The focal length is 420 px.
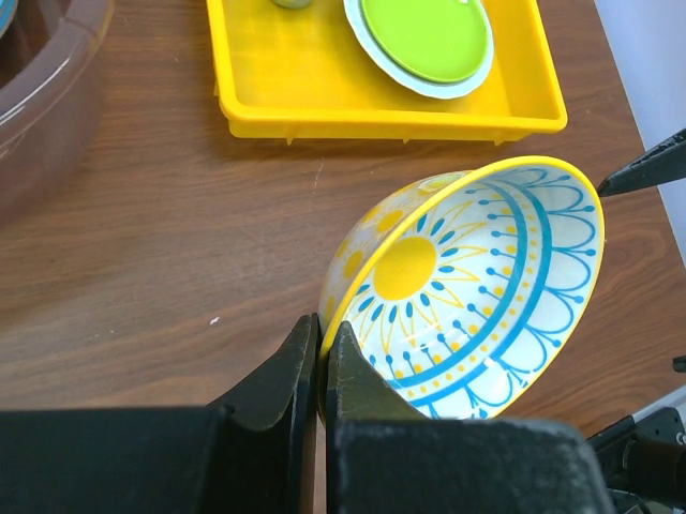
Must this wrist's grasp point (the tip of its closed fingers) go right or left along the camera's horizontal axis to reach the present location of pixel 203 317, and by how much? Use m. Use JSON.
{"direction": "left", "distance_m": 0.109}

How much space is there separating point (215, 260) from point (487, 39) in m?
0.38

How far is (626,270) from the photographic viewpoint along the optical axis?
545 millimetres

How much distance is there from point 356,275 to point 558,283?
4.06 inches

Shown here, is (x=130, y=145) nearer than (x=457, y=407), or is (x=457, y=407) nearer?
(x=457, y=407)

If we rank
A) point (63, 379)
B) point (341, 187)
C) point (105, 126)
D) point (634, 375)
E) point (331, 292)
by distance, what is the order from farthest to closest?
1. point (634, 375)
2. point (341, 187)
3. point (105, 126)
4. point (63, 379)
5. point (331, 292)

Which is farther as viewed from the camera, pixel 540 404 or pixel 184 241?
pixel 540 404

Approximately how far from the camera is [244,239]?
359mm

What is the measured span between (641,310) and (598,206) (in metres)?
0.50

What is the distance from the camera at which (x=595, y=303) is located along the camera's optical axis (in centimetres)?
51.0

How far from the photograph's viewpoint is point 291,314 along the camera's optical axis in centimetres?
36.2

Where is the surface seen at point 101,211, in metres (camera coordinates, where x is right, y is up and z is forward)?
(-0.192, 0.038, 0.320)

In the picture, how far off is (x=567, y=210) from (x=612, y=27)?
2.345 feet

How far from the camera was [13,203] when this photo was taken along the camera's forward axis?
0.982 ft

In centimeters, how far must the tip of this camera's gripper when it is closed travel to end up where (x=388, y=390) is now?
6.4

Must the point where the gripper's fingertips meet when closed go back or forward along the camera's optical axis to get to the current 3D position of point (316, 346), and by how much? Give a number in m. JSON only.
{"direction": "back", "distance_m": 0.026}

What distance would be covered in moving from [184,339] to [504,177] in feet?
0.89

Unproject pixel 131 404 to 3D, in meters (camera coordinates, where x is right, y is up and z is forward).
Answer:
(-0.160, -0.106, 0.304)

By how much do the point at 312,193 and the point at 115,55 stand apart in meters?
0.20

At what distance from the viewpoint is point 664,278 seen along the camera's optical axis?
572 millimetres

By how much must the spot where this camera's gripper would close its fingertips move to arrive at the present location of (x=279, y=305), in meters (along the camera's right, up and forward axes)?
(-0.053, -0.014, 0.211)

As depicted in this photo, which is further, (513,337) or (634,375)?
(634,375)

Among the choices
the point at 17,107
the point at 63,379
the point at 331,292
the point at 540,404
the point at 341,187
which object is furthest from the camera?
the point at 540,404

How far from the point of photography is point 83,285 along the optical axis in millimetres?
306

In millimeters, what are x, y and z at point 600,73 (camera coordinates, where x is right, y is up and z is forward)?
(367, 274, 605)

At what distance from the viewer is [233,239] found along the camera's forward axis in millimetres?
355

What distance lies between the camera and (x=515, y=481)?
0.03 m
